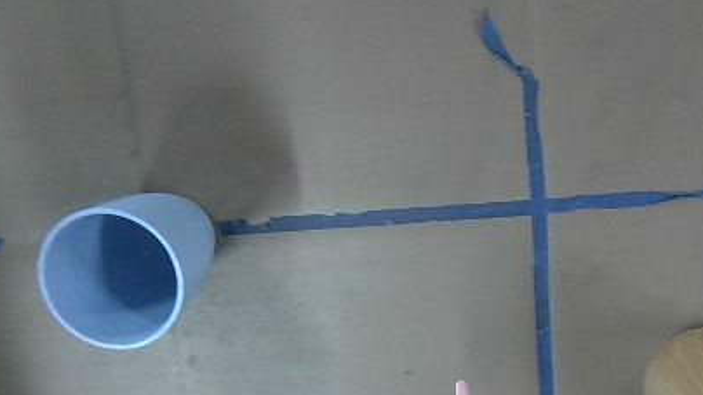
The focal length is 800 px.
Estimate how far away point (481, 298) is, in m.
0.53
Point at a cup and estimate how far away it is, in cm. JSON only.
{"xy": [122, 263], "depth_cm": 51.0}
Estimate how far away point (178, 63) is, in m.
0.50
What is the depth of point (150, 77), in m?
0.50
